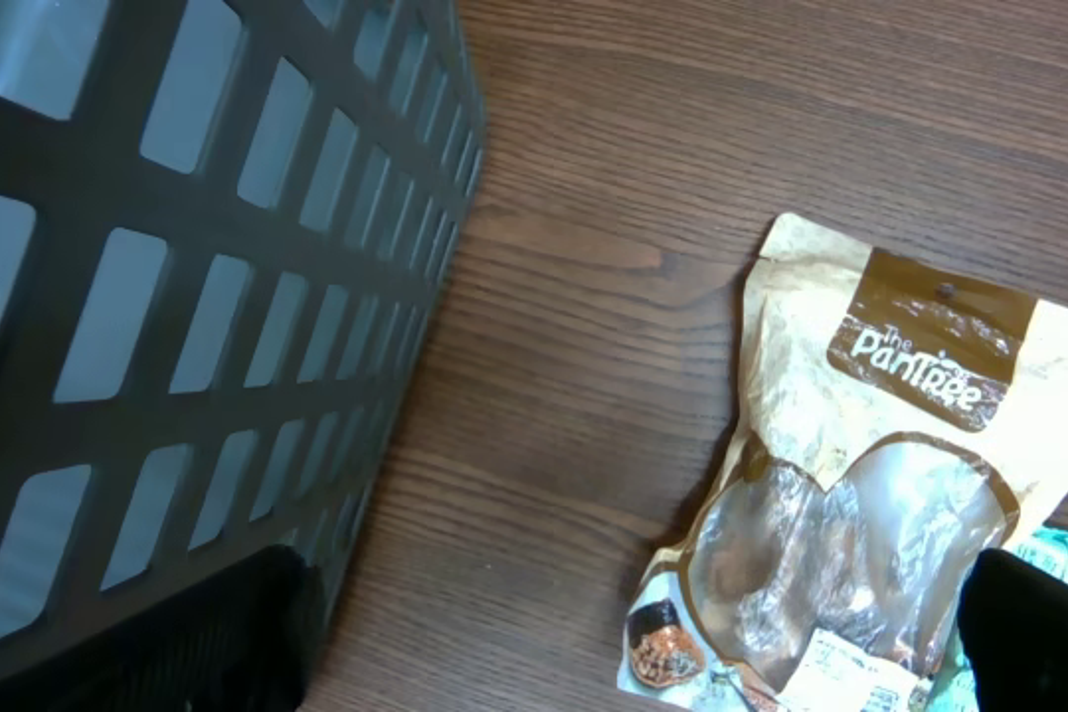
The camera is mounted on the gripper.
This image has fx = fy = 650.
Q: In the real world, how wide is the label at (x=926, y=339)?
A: I'd say 7.0 cm.
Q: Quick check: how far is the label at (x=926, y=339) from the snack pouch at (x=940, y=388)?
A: About 2.1 cm, straight-line.
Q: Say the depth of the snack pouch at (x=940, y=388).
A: 25.9 cm or so.
